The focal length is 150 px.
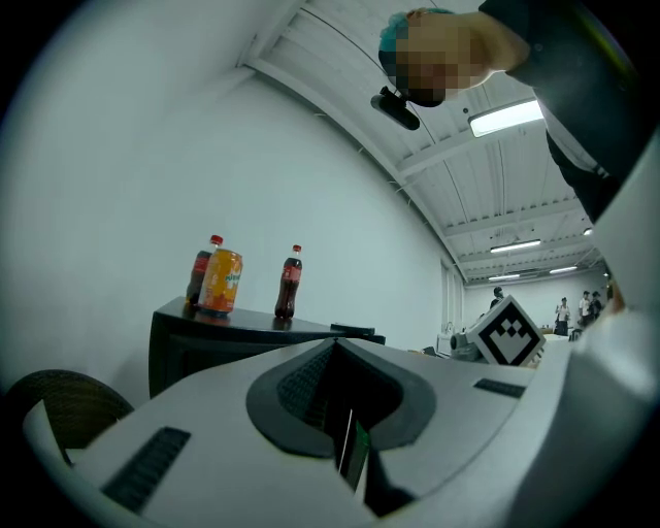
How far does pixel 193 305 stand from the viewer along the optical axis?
0.784 feet

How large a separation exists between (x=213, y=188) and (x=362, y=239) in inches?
43.27

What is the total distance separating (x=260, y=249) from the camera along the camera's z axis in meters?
0.76

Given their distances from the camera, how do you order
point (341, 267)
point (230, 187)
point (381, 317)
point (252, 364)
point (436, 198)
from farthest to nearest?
point (436, 198) > point (381, 317) > point (341, 267) > point (230, 187) > point (252, 364)

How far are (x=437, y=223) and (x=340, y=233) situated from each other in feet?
8.26

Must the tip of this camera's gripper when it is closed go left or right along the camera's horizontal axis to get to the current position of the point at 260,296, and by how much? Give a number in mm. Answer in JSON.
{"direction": "left", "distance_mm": 373}

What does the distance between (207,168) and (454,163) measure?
2.45 meters

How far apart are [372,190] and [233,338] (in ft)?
5.64

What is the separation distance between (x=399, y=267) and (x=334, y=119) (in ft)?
5.45

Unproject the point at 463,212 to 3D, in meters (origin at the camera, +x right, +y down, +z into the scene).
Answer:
(2.333, -0.890, 2.238)

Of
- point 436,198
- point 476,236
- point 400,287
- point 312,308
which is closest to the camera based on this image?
point 312,308

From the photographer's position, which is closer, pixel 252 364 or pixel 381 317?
pixel 252 364

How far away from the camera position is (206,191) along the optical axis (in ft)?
1.95

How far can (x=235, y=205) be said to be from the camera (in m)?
0.70

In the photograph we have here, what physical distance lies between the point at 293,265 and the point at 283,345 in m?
0.30

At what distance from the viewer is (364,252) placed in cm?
129.9

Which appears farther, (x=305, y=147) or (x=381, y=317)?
(x=381, y=317)

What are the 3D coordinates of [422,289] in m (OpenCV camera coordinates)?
(1.274, 0.381, 2.033)

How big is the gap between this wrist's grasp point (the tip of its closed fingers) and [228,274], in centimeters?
23.9

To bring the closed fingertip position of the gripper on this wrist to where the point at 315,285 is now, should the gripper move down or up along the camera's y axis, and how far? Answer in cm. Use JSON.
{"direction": "down", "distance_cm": 8.6}

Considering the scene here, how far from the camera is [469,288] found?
4.62 meters

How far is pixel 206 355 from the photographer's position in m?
0.14

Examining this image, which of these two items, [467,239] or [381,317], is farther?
[467,239]

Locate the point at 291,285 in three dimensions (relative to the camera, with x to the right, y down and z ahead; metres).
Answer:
(-0.130, 0.071, 0.475)

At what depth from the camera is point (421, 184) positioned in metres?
1.94

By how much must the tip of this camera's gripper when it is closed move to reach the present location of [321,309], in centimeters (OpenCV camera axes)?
(-8.1, 24.4, 84.2)

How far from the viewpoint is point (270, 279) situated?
781mm
